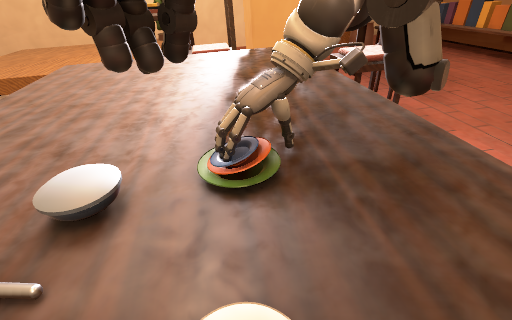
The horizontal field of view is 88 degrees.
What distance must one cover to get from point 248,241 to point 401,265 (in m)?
0.146

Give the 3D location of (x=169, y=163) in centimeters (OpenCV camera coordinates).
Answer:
(-13.5, 0.5, 41.1)

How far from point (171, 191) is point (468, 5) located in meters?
5.238

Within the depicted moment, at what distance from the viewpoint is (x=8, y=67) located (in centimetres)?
339.3

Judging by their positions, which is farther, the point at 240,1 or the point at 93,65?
the point at 240,1

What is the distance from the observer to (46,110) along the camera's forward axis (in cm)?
64.9

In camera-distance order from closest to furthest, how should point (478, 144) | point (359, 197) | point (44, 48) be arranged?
point (359, 197), point (478, 144), point (44, 48)

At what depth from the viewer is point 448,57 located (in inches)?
154.47

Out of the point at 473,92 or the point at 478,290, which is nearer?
the point at 478,290

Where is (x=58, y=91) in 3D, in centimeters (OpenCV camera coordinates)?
(-59.0, -20.4, 78.6)

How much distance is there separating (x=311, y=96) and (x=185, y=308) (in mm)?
535

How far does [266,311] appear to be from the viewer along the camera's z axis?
0.661 ft

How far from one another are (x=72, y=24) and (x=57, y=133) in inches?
22.12

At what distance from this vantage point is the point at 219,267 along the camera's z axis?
0.820 ft

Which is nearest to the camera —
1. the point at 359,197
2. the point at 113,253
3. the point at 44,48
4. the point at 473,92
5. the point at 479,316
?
the point at 479,316

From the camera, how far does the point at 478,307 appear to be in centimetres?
20.7

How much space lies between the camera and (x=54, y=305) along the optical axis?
22.7 cm

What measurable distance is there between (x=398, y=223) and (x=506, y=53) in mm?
5396

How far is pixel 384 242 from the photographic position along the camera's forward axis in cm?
26.4

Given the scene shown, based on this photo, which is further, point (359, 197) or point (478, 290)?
point (359, 197)

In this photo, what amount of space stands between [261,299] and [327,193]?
6.23 inches

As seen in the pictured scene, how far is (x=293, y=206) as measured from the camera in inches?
12.40

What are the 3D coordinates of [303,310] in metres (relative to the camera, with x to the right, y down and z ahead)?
(0.038, 0.121, 0.212)
